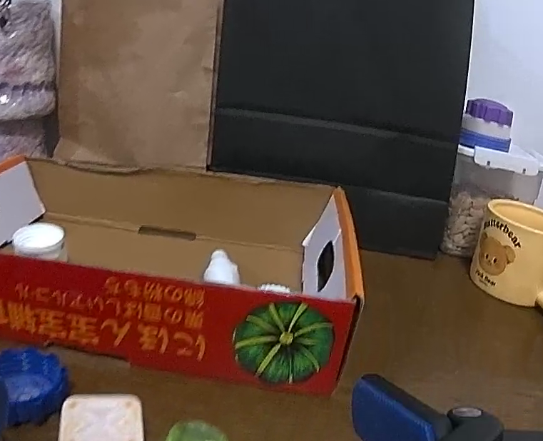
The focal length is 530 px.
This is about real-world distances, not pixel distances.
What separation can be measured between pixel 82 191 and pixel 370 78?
1.040ft

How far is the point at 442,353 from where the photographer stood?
0.386 m

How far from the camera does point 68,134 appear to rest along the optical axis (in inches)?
25.08

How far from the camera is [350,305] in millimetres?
295

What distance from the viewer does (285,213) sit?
1.702 feet

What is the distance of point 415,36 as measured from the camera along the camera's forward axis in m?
0.494

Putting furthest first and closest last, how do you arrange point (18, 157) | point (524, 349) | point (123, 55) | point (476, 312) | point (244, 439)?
1. point (123, 55)
2. point (18, 157)
3. point (476, 312)
4. point (524, 349)
5. point (244, 439)

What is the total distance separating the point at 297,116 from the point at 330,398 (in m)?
0.306

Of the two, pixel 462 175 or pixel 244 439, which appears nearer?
pixel 244 439

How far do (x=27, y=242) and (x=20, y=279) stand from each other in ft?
0.286

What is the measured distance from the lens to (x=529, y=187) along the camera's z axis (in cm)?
53.4

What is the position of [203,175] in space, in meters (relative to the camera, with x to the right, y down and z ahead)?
(-0.066, -0.043, 0.512)

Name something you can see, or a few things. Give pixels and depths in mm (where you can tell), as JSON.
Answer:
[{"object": "white jar", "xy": [40, 241], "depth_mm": 385}, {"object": "blue toothed disc", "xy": [28, 380], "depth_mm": 268}, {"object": "red cardboard box", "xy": [110, 316], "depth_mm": 308}, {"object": "yellow mug", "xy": [527, 262], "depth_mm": 463}, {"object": "white dropper bottle", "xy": [222, 270]}]

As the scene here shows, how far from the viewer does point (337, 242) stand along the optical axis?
1.374 feet

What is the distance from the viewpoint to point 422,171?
53.5 centimetres

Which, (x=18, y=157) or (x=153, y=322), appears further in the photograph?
(x=18, y=157)

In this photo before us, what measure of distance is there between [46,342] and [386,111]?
15.09 inches

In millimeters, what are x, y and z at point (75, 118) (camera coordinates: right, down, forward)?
(-241, -130, 625)
